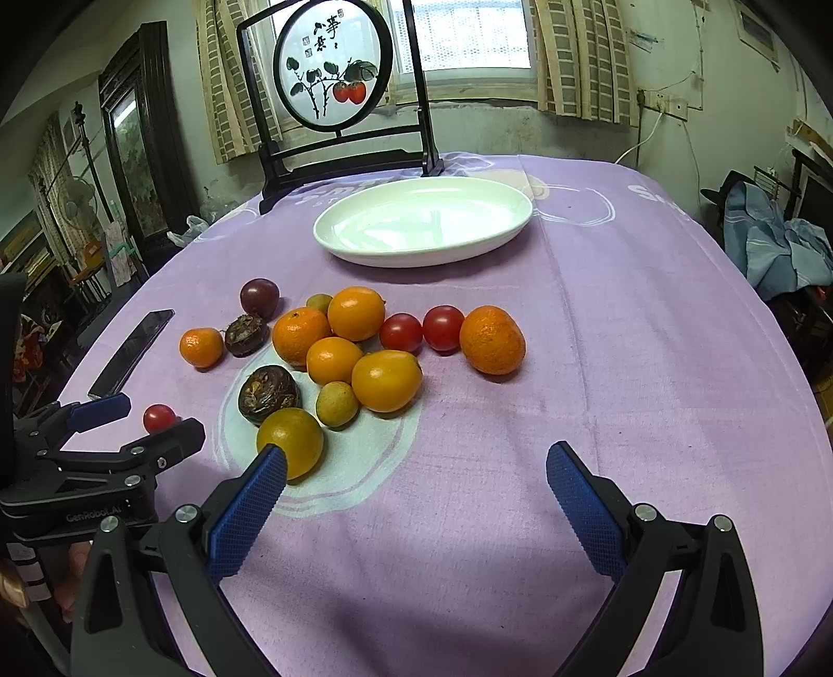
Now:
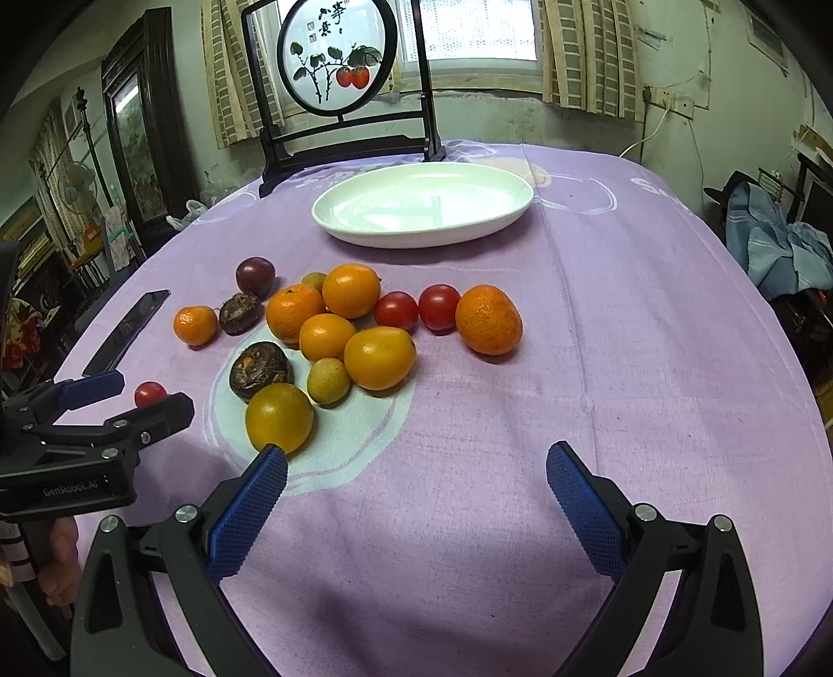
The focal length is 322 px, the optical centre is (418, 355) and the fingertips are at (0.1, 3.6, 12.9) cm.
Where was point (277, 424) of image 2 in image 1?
[288, 449]
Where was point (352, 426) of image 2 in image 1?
[361, 448]
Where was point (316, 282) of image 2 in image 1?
[321, 304]
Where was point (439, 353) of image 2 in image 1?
[444, 374]
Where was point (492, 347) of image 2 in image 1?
[496, 367]
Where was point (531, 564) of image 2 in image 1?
[537, 578]
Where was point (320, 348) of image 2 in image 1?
[328, 372]
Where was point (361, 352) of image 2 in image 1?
[368, 376]
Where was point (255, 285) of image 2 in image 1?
[260, 307]
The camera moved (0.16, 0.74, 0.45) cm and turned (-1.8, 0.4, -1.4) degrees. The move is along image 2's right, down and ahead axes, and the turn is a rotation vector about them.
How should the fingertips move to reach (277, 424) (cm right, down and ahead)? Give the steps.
Match in image 1: (288, 449)
Lens distortion: too large to triangulate
Depth by eye ≈ 15.0 cm
Right of the camera ≈ -7.2 cm
Down from the camera ≈ 3.5 cm
From the fingertips = (right, down, depth) - fingertips = (-7.2, 3.5, 15.0) - (0.1, 3.6, 12.9) = (-7.3, -0.1, 2.1) cm
Between the fingers? no
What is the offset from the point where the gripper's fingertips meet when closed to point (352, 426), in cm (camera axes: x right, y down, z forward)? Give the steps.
Match in image 1: (361, 448)
Lens distortion: too large to triangulate
Depth by eye ≈ 17.6 cm
Right of the camera ≈ -3.7 cm
Down from the camera ≈ 4.0 cm
From the fingertips = (right, down, depth) - fingertips = (-3.7, 4.0, 17.6) - (0.1, 3.6, 12.9) = (-3.8, 0.4, 4.7) cm
Between the fingers? no
